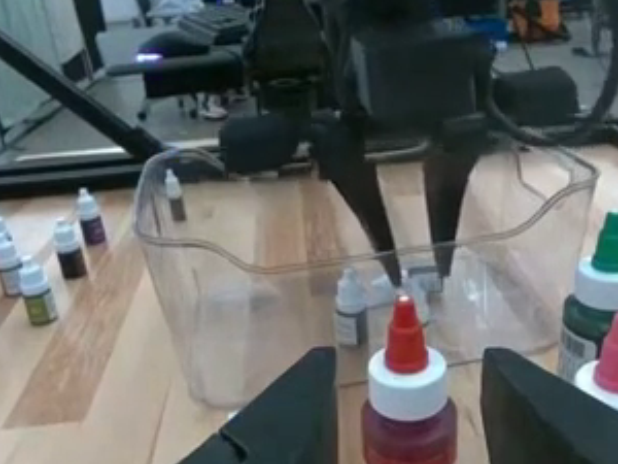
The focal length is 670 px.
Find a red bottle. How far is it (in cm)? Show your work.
Pixel: (410, 415)
Edge pixels: (363, 445), (456, 445)
Size in pixels = 456 - 363 = 93 px
True size ≈ 3.2 cm
Depth = focal length · true size / size in pixels = 670 · 3.2 / 93 = 23.1 cm
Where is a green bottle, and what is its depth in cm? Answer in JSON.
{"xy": [606, 283], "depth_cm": 28.3}
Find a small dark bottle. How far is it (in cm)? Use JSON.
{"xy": [71, 256], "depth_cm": 52.8}
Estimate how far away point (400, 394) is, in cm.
22.2
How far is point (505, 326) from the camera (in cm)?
38.1
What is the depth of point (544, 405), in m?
0.083
